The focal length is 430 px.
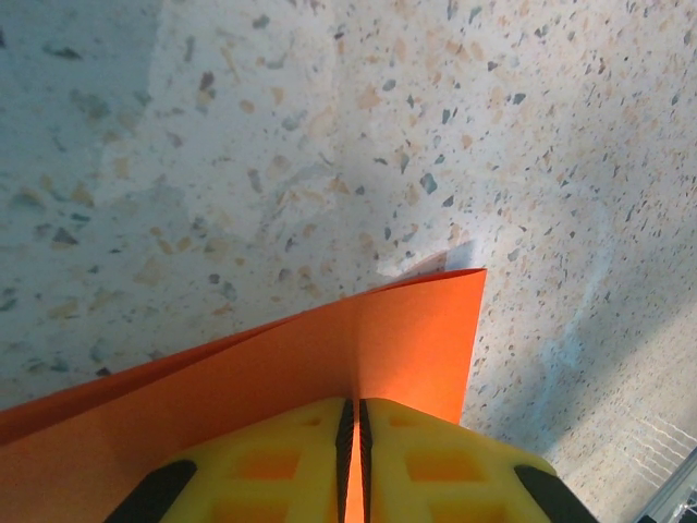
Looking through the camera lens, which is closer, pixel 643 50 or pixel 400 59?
pixel 400 59

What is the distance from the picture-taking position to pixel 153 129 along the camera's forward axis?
0.171 ft

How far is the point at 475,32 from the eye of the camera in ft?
0.247

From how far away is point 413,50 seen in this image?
69 mm

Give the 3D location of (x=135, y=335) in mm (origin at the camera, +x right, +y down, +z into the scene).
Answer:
(-30, 11, 60)

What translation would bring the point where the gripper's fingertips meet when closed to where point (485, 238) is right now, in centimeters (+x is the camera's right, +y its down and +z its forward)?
(3.1, -4.0, 0.6)

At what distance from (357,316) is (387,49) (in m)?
0.047

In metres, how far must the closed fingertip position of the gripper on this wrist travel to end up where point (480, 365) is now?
0.046

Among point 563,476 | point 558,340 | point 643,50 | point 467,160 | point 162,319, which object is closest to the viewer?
point 162,319

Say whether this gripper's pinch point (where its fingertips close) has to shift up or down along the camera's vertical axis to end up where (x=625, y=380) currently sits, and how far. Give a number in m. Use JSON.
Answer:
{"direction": "down", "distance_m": 0.026}

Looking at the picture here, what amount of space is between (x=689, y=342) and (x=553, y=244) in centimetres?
21.5

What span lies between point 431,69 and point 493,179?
0.101ft

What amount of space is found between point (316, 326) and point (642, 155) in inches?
4.71

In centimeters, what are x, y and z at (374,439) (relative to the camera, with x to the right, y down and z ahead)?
(0.4, 2.9, 6.9)

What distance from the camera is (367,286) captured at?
83 millimetres

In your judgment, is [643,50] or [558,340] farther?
[558,340]

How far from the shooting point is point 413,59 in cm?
7.0

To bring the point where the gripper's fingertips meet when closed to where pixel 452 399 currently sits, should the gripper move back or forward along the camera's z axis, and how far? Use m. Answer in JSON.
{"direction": "forward", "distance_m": 0.020}

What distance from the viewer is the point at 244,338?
7.0 cm

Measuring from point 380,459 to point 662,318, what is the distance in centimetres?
20.9

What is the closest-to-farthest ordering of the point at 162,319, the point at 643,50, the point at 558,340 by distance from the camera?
the point at 162,319 < the point at 643,50 < the point at 558,340

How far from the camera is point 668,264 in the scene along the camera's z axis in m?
0.182

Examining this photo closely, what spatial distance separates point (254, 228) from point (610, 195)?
4.50 inches

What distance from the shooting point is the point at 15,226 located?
0.048 m

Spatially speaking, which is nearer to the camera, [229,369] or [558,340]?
[229,369]

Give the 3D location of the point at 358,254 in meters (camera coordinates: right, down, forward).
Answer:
(0.002, -0.001, 0.079)

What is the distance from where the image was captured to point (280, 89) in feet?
0.195
